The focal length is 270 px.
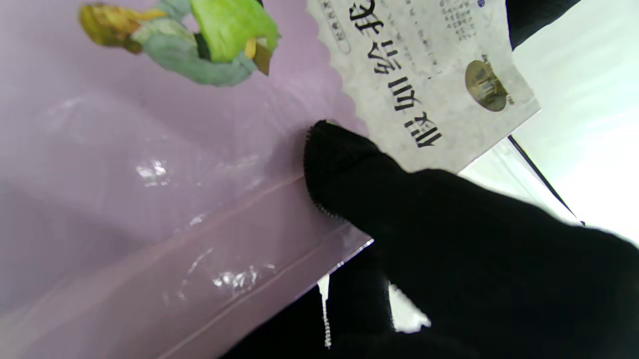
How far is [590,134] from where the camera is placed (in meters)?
0.96

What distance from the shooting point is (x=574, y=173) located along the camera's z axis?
3.350 ft

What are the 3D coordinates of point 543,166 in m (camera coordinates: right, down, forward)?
(0.919, -0.051, 1.057)

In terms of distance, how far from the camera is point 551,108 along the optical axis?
0.99 meters

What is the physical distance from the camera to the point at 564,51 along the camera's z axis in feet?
3.01

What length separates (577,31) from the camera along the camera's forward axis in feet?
2.89

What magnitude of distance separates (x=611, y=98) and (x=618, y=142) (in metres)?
0.16

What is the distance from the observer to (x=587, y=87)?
0.92m

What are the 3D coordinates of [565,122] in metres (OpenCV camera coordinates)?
(0.938, -0.206, 0.983)

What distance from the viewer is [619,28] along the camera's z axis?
824 mm

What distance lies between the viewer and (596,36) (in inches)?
33.81

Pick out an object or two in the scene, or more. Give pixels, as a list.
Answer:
- purple cover (150, 150)
